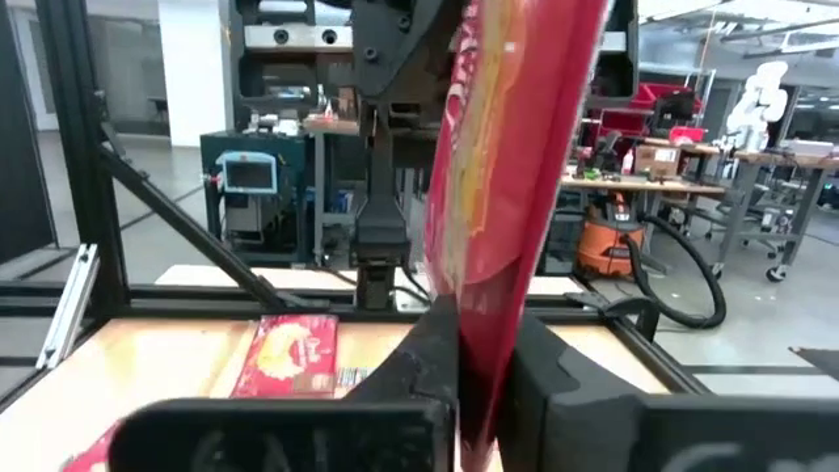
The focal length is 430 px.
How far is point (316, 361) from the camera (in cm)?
49.1
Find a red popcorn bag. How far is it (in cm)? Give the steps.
Pixel: (290, 361)
Edges: (247, 355), (334, 355)
Size in pixels = 334 - 247 = 87 px
True size ≈ 10.0 cm
Distance from the camera = focal length · true size / size in pixels = 430 · 10.0 / 87 = 49.4 cm
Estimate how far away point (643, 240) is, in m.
3.083
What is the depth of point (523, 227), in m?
0.073
